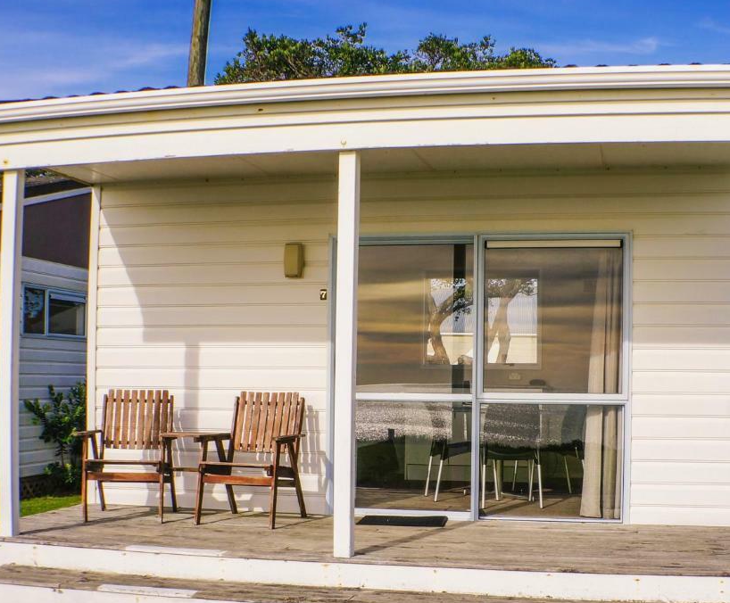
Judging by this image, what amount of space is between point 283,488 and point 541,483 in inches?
72.7

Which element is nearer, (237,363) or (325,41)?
(237,363)

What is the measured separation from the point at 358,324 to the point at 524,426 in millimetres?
1361

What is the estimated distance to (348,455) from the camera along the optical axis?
4653 mm

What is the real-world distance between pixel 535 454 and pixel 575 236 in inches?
59.3

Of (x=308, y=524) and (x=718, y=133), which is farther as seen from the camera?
(x=308, y=524)

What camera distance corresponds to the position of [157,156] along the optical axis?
518 centimetres

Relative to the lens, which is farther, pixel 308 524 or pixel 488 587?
pixel 308 524

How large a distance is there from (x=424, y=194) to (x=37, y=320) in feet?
20.8

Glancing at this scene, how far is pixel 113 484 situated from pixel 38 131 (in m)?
2.73

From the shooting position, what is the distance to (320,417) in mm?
6118

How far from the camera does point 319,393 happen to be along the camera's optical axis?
614 cm

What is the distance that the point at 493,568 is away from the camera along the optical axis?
4.38 metres

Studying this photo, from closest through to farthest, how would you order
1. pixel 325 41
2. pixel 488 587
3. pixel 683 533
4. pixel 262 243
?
pixel 488 587
pixel 683 533
pixel 262 243
pixel 325 41

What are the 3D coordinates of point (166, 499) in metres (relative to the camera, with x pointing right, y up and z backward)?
(-1.49, -1.49, -6.46)

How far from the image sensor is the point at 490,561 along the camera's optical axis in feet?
14.8

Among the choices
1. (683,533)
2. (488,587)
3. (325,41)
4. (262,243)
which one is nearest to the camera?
(488,587)

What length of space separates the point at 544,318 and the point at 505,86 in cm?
182

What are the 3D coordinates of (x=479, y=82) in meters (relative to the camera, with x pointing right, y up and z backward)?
(0.62, 1.18, -4.62)

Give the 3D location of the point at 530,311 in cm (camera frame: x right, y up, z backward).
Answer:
(113, -7, -584)

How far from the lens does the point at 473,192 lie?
234 inches

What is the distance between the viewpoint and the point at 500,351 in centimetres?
584

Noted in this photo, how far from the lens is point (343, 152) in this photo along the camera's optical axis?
4.86 meters
